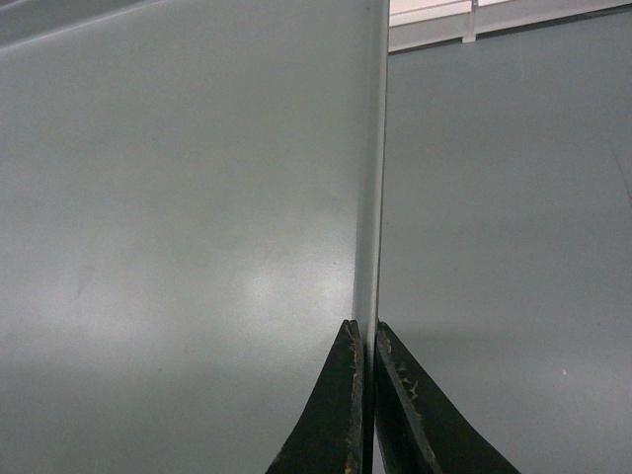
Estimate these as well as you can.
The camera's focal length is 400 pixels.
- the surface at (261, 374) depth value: 10.8 cm
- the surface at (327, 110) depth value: 13.5 cm
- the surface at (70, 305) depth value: 13.8 cm
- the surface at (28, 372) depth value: 13.4 cm
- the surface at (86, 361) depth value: 12.7 cm
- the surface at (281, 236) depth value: 12.2 cm
